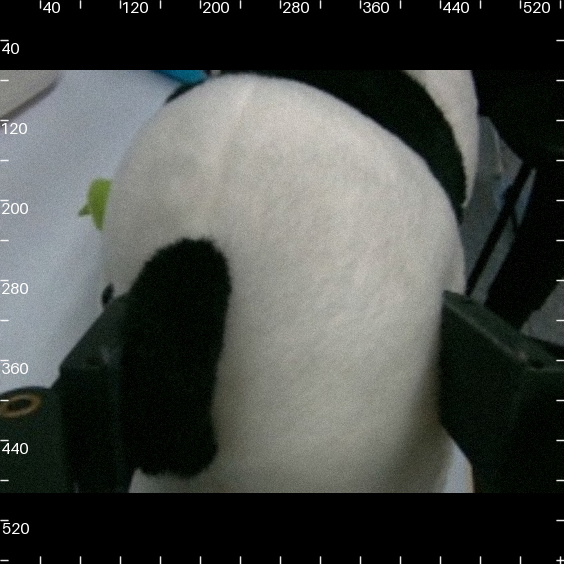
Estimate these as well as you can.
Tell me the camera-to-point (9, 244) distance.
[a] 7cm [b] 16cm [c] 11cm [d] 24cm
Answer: d
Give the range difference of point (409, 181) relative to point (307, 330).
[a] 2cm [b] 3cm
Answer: b
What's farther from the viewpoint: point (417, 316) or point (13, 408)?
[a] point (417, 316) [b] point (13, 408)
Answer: a
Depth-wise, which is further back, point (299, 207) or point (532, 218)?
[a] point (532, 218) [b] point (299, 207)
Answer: a
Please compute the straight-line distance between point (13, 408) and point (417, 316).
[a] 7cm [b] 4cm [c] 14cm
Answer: a
